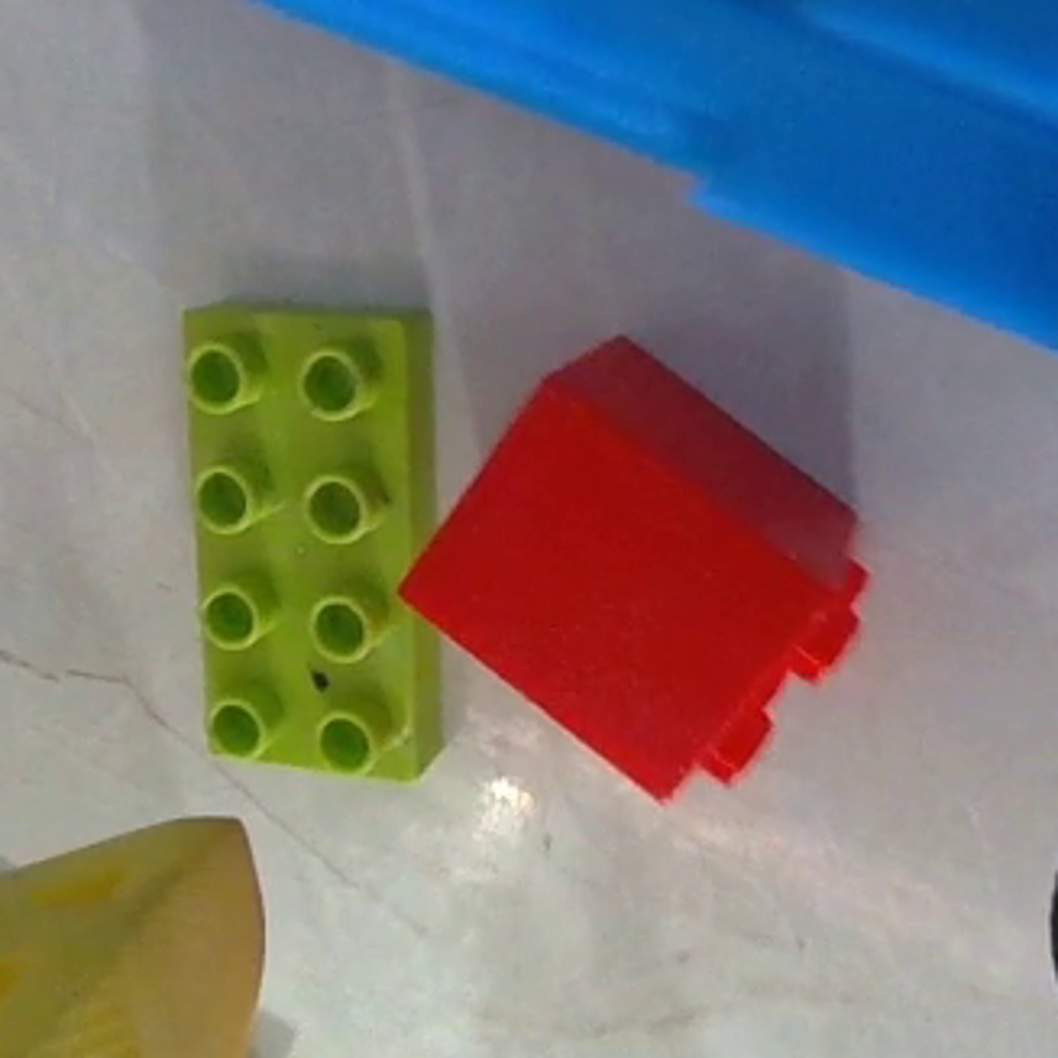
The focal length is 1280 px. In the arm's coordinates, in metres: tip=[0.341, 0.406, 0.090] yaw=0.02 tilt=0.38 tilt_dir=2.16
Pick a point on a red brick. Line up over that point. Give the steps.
Red brick: pixel (639, 564)
Where the gripper would land: (741, 684)
Gap right in the picture ≈ -0.011 m
Gap up in the picture ≈ 0.013 m
Picture right, in the arm's axes = (cos(yaw), sin(yaw)) = (cos(0.02), sin(0.02)) = (1.000, 0.020)
Picture up, in the arm's axes = (-sin(yaw), cos(yaw)) = (-0.020, 1.000)
Move = gap right × picture right + gap up × picture up = -0.011 × (1.000, 0.020) + 0.013 × (-0.020, 1.000) = (-0.011, 0.013) m
Goal = tip + move = (0.341, 0.406) + (-0.011, 0.013) = (0.330, 0.419) m
Length of the move = √((-0.011)² + 0.013²) = 0.017 m
Lined up before the move (within 0.02 m)? 0.017 < 0.02, so yes
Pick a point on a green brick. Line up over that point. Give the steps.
Green brick: pixel (308, 541)
Where the gripper would land: (741, 684)
Gap right in the picture ≈ -0.060 m
Gap up in the picture ≈ 0.008 m
Picture right, in the arm's axes = (cos(yaw), sin(yaw)) = (cos(0.02), sin(0.02)) = (1.000, 0.020)
Picture up, in the arm's axes = (-sin(yaw), cos(yaw)) = (-0.020, 1.000)
Move = gap right × picture right + gap up × picture up = -0.060 × (1.000, 0.020) + 0.008 × (-0.020, 1.000) = (-0.060, 0.007) m
Goal = tip + move = (0.341, 0.406) + (-0.060, 0.007) = (0.281, 0.413) m
Length of the move = √((-0.060)² + 0.007²) = 0.060 m
Lined up before the move (within 0.02 m)? 0.060 ≥ 0.02, so no
